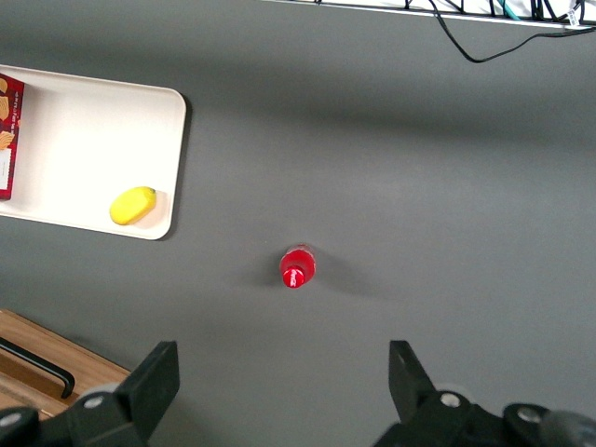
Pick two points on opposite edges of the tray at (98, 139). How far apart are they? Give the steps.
True size: about 30.3 cm
Edges: (19, 144), (178, 166)
Size in pixels = sqrt((178 - 19)^2 + (166 - 144)^2) = 161 px
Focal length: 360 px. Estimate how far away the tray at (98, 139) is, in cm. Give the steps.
Depth = focal length * true size / size in pixels = 360 * 30.3 / 161 = 67.8 cm
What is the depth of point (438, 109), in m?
0.609
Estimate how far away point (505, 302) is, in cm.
61.8
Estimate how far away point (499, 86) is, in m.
0.602
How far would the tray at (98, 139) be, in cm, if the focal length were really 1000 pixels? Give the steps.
Depth = focal length * true size / size in pixels = 1000 * 30.3 / 161 = 188.2 cm
